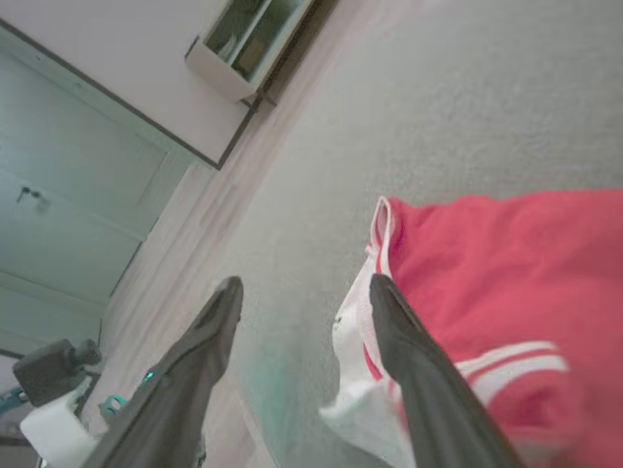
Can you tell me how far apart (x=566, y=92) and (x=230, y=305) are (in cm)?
22.0

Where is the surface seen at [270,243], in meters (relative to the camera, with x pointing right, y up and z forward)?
(-0.051, -0.012, 0.402)

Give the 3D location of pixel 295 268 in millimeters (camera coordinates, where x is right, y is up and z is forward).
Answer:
(-16, -35, 327)

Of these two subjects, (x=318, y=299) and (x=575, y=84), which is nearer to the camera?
(x=575, y=84)

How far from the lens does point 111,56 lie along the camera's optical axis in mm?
1765

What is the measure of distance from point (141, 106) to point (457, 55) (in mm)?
2046

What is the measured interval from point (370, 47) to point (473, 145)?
334 mm

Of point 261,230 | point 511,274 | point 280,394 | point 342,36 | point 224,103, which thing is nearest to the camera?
point 511,274

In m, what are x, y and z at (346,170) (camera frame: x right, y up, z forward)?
(0.036, 0.065, 0.339)

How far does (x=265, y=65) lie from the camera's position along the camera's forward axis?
197.3 centimetres

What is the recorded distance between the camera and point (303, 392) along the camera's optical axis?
245 millimetres

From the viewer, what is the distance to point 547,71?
20.6 centimetres

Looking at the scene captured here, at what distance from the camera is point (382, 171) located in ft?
0.945

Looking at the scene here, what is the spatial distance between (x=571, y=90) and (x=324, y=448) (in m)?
0.268

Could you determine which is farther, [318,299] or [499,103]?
[318,299]

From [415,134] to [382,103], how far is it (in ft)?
0.306

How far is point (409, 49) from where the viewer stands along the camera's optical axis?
0.377m

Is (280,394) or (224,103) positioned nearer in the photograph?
(280,394)

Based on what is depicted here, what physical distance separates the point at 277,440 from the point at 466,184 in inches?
9.51

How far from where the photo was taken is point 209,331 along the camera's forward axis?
80 mm

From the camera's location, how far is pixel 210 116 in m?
2.073

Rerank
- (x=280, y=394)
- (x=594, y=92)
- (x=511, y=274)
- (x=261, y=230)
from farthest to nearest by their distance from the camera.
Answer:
(x=261, y=230), (x=280, y=394), (x=594, y=92), (x=511, y=274)

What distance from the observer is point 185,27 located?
74.19 inches
